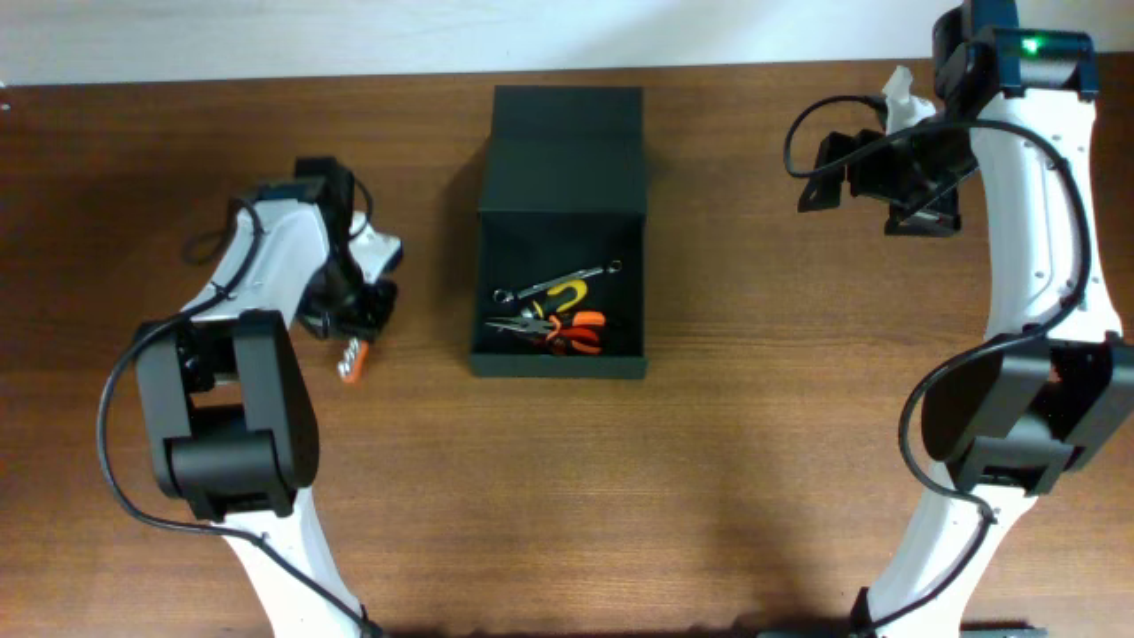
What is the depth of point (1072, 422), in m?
0.528
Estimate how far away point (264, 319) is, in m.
0.520
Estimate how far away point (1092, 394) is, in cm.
52.3
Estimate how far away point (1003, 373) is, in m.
0.484
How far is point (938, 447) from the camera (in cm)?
56.2
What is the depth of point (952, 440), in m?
0.541
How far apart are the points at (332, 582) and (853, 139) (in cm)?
59.3
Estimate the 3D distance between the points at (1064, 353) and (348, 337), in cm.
64.8
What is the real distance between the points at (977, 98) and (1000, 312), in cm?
16.3
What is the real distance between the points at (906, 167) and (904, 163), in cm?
0.3
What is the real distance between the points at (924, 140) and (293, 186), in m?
0.533
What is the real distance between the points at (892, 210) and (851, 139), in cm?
7.5
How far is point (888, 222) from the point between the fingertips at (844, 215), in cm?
4.8
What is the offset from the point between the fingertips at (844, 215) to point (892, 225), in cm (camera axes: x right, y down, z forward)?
4.7, 1.1, -0.3
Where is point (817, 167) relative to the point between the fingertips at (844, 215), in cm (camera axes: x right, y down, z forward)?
-4.3, -3.9, -5.0
